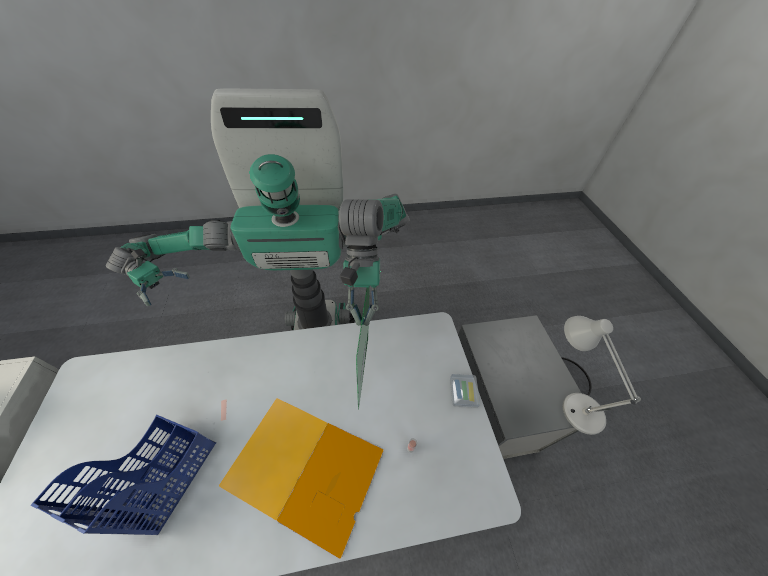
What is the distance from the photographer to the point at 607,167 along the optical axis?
118.70 inches

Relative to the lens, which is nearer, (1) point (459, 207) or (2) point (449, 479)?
(2) point (449, 479)

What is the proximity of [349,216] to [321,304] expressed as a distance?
1.080m

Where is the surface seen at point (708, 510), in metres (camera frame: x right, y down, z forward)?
(1.703, 1.168, 1.621)

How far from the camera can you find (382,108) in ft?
7.761

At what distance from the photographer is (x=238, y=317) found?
2.274 m

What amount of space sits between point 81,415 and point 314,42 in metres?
2.312

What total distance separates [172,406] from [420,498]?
37.00 inches

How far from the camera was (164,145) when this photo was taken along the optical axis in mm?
2310

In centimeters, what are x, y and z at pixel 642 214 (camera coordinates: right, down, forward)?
(227.8, -64.8, 272.2)

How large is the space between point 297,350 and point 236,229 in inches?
21.10

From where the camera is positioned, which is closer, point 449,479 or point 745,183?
point 449,479

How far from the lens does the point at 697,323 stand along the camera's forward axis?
2.378 metres

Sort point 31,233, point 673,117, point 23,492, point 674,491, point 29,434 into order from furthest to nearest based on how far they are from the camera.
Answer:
1. point 31,233
2. point 673,117
3. point 674,491
4. point 29,434
5. point 23,492

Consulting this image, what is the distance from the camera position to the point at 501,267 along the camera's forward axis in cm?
268.9

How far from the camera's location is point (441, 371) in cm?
126.3

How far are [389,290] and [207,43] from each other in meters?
1.989

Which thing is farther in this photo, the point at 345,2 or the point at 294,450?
the point at 345,2

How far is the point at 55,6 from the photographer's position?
66.36 inches

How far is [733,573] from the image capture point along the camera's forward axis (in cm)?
146.7

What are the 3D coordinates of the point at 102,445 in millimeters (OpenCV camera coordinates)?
(-958, 536, 1051)

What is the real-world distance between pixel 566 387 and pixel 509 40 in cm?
231.2

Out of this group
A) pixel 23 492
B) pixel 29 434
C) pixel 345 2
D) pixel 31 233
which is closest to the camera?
pixel 23 492
